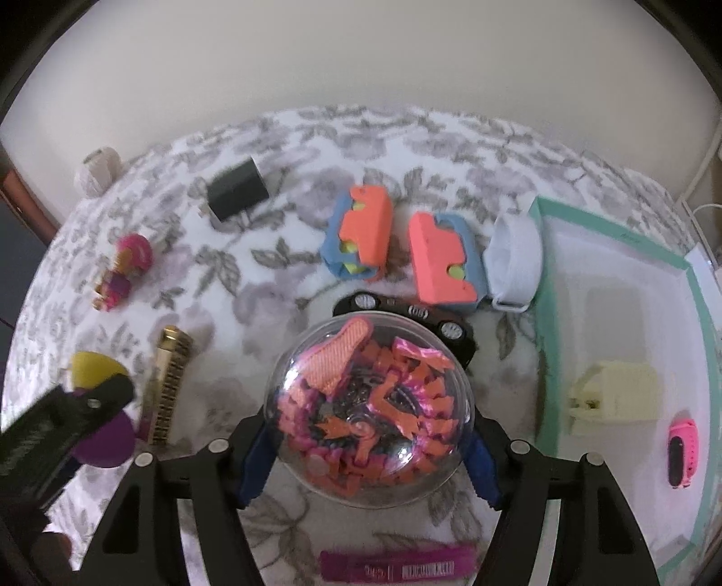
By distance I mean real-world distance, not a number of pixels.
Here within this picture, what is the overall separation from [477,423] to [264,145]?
0.340 meters

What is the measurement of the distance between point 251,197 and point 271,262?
0.245 feet

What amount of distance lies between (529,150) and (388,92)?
0.203 m

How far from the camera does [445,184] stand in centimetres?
21.1

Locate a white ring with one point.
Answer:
[515,266]

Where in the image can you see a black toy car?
(406, 310)

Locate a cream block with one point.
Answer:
[613, 397]

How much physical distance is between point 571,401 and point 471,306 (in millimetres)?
82

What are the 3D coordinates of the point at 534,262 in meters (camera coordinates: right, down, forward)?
(0.091, -0.030, 0.128)

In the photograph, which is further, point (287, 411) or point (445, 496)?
point (445, 496)

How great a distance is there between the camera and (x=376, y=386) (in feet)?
0.305

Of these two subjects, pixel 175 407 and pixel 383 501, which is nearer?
pixel 383 501

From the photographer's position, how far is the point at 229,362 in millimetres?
159

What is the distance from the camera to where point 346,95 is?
0.300 meters

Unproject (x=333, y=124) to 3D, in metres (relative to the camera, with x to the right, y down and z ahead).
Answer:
(-0.039, -0.232, 0.273)

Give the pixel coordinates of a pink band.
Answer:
[681,450]

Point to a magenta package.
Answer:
[397, 568]

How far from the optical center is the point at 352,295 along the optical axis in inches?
5.41

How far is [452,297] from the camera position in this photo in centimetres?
14.7

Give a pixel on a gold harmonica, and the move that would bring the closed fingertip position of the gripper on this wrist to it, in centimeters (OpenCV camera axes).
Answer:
(168,383), offset (-12.8, 0.6, 1.3)

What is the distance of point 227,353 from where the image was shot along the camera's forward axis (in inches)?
6.35

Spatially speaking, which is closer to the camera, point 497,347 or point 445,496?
point 445,496

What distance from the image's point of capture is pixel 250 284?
0.182 meters
